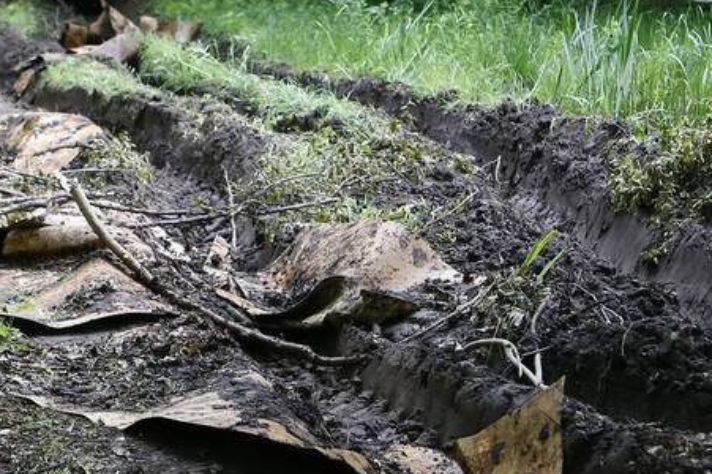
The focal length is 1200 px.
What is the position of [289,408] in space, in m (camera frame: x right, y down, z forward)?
(-0.22, 0.56, 3.94)

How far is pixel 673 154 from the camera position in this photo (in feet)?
17.2

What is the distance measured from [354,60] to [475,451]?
6199 mm

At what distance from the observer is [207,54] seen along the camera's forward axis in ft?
35.4

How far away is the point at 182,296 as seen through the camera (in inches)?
191

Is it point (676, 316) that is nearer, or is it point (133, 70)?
point (676, 316)

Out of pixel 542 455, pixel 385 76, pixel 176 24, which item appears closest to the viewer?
pixel 542 455

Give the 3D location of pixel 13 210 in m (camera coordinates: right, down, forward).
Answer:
(-1.62, -0.12, 5.58)

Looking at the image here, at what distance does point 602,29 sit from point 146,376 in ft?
15.6

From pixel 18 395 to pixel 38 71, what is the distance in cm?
717

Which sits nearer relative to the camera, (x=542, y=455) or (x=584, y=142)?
(x=542, y=455)

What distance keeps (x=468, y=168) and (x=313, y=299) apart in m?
1.84

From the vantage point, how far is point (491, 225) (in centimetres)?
541

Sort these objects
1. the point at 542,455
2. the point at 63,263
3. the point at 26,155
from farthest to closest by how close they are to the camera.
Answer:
the point at 26,155 → the point at 63,263 → the point at 542,455

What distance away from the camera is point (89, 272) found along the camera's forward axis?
515 cm

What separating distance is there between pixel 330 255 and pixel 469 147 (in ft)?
7.38

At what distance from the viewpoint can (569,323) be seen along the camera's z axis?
4.21 meters

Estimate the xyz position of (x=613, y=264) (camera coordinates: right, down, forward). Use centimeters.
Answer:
(113, 12, 532)

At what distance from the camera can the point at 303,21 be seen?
11.7 metres

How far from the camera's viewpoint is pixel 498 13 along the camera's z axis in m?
10.3

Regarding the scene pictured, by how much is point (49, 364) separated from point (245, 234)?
1779 millimetres

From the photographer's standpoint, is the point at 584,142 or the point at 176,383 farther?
the point at 584,142

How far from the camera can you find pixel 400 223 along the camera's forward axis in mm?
5060
